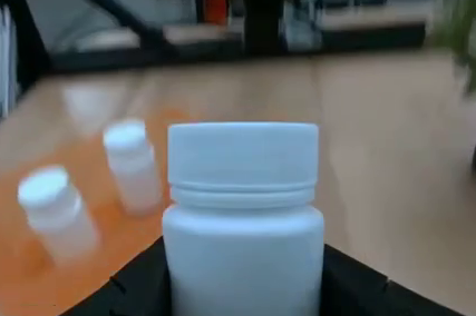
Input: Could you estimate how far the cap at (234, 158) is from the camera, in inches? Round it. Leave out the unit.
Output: 3
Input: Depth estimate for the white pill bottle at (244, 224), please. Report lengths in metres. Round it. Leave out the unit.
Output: 0.07
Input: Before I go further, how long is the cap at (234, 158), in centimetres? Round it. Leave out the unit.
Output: 3
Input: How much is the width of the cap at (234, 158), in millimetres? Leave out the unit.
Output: 17
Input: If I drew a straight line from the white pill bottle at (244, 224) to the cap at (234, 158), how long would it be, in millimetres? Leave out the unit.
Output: 13
